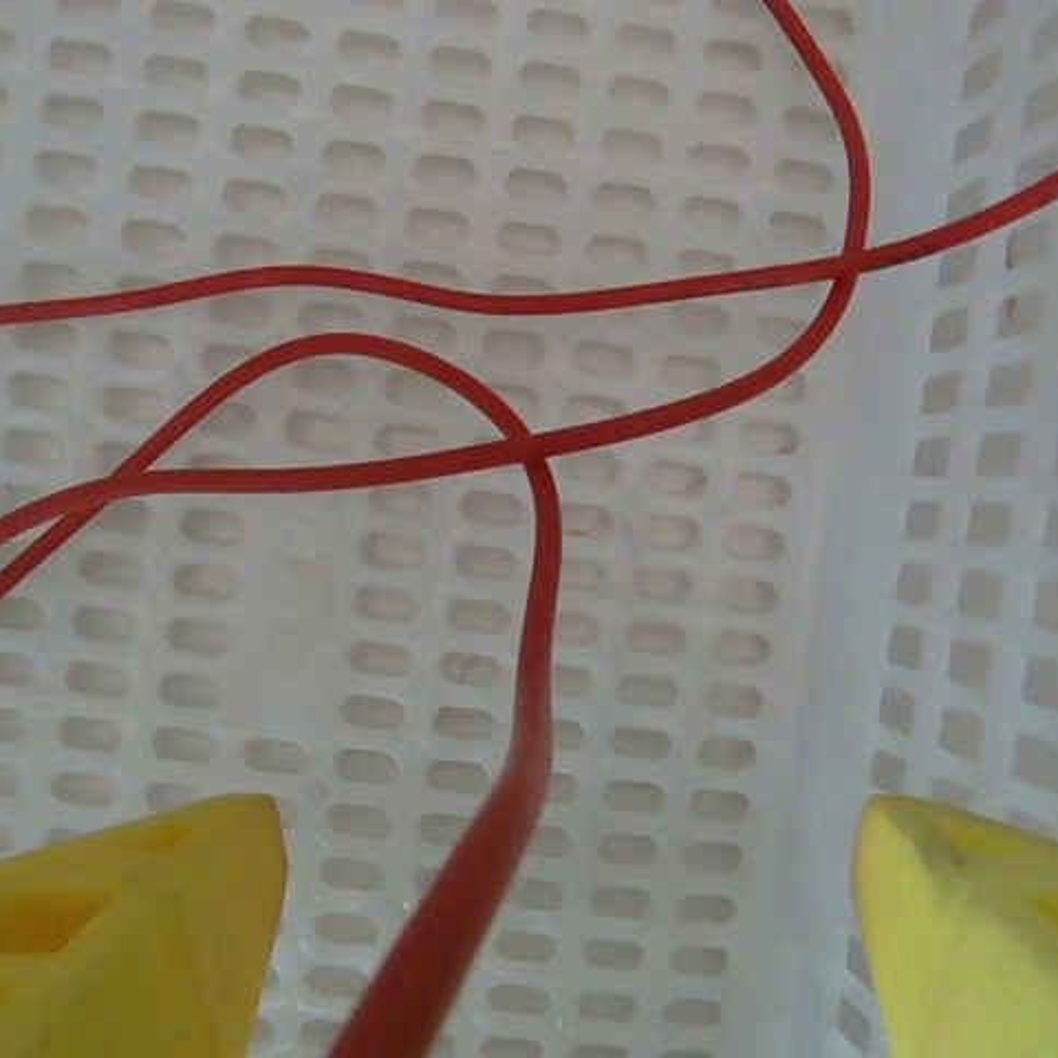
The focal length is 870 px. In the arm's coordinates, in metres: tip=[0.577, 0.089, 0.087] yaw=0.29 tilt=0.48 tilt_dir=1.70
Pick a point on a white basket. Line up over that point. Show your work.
White basket: pixel (955, 571)
Where the gripper would land: (540, 728)
Error right in the picture ≈ 0.062 m
Error up in the picture ≈ 0.029 m
Picture right, in the arm's axes = (cos(yaw), sin(yaw)) = (cos(0.29), sin(0.29)) = (0.958, 0.286)
Picture up, in the arm's axes = (-sin(yaw), cos(yaw)) = (-0.286, 0.958)
Move = error right · picture right + error up · picture up = 0.062 · (0.958, 0.286) + 0.029 · (-0.286, 0.958) = (0.051, 0.046) m
New position = tip + move = (0.577, 0.089) + (0.051, 0.046) = (0.628, 0.135) m
Distance to move = √(0.051² + 0.046²) = 0.069 m
Already lined up (within 0.02 m)? 0.069 ≥ 0.02, so no
